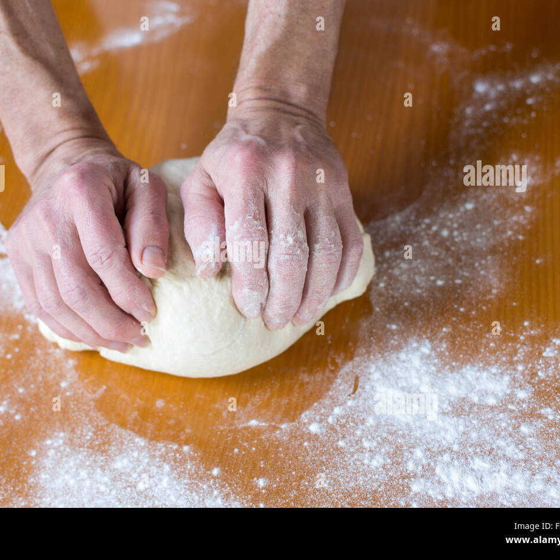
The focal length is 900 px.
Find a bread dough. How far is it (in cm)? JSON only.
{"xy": [205, 308], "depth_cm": 67.3}
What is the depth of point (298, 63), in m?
0.709
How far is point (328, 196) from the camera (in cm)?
65.1
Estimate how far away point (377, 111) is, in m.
0.856
